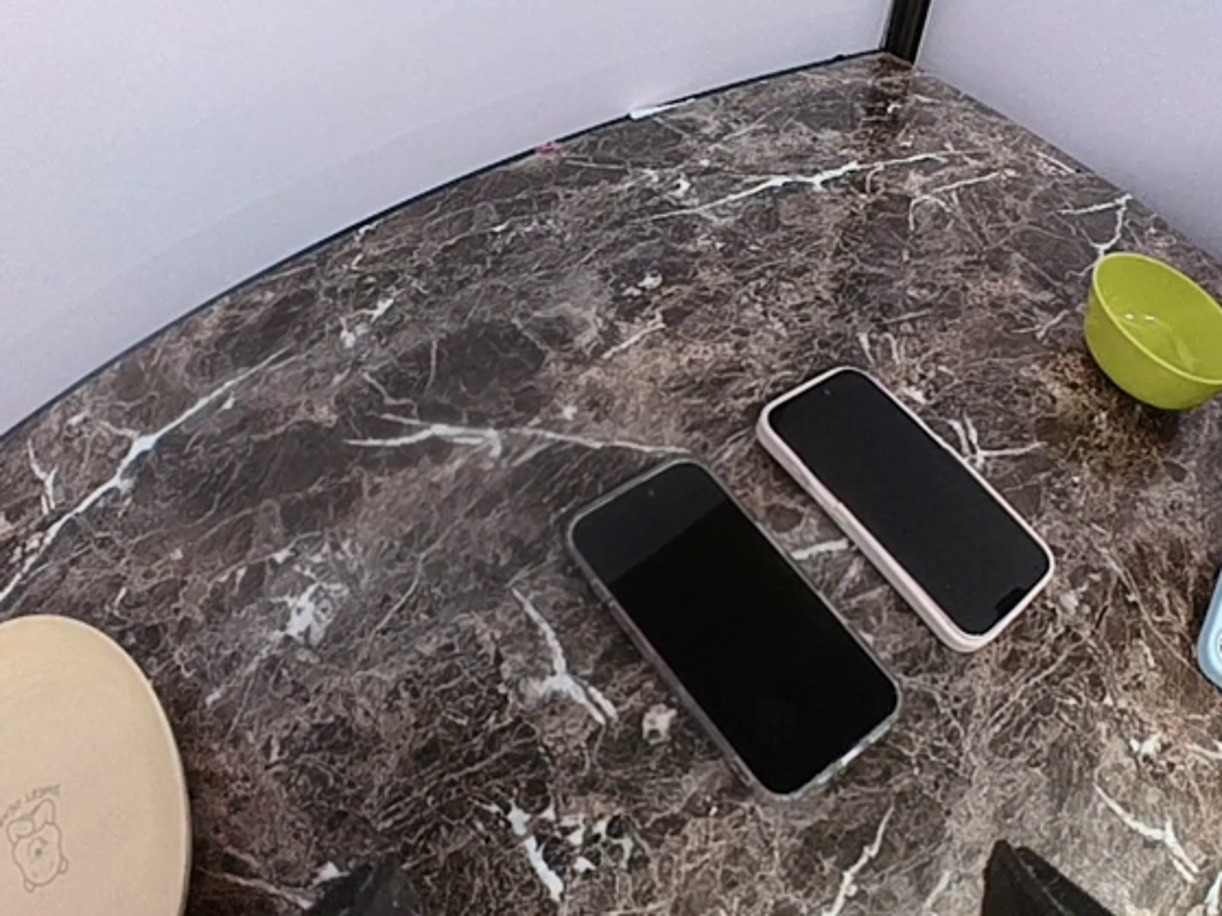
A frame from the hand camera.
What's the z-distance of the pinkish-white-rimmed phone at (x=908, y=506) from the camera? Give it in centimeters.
33.4 centimeters
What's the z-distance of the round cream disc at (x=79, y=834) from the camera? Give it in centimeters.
22.6 centimeters
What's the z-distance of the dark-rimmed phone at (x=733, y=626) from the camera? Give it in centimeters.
29.9 centimeters
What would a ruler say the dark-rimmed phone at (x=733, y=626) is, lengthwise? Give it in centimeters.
15.1 centimeters
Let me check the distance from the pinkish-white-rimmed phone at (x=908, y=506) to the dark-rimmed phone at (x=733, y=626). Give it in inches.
4.0 inches
